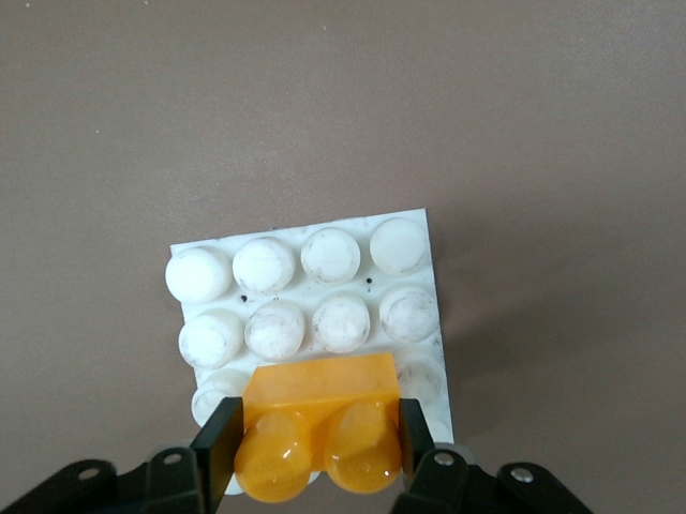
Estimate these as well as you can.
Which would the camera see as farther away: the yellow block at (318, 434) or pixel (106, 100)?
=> Pixel (106, 100).
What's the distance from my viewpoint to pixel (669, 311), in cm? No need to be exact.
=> Approximately 21 cm.
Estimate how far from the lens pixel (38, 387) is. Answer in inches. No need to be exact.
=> Approximately 9 in.
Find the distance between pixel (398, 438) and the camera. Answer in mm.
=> Approximately 146 mm.
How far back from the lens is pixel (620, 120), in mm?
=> Approximately 199 mm.
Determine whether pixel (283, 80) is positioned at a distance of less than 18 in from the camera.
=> Yep.
